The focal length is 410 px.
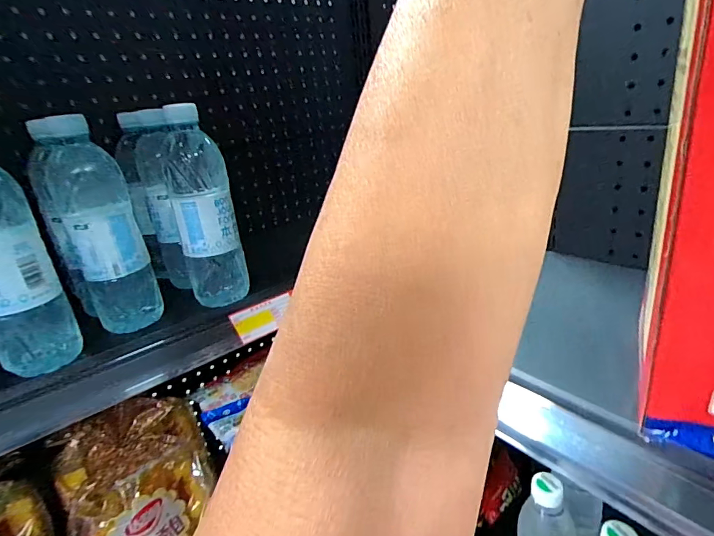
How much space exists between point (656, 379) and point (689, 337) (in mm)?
32

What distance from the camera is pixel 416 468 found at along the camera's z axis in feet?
0.382

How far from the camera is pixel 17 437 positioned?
0.353m

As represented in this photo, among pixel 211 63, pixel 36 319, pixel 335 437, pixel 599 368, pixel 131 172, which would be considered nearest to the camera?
pixel 335 437

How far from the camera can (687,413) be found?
0.766ft

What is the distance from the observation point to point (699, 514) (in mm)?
225

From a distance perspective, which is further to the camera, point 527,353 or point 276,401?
point 527,353

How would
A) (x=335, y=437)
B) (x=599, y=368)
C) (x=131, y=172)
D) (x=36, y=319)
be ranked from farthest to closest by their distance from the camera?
(x=131, y=172), (x=36, y=319), (x=599, y=368), (x=335, y=437)

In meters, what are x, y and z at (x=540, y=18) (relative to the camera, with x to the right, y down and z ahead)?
(0.054, -0.074, 0.122)

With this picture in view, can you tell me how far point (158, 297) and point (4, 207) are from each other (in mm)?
157

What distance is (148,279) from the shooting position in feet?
1.427

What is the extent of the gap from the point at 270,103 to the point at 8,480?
0.648 metres

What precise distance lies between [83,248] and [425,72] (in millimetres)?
393

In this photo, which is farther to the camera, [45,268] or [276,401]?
[45,268]

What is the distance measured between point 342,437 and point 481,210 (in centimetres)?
7.6

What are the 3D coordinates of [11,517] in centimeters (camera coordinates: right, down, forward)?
(-42.0, 30.4, 49.8)

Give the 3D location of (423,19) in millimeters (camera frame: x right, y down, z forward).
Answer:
(19, -72, 118)

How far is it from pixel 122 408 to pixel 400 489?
56.3 centimetres

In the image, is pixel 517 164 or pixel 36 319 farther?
pixel 36 319

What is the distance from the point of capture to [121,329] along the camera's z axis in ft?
1.440

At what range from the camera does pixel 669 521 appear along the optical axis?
9.16 inches

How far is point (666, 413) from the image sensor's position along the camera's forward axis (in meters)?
0.239

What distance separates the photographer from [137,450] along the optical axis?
546 mm
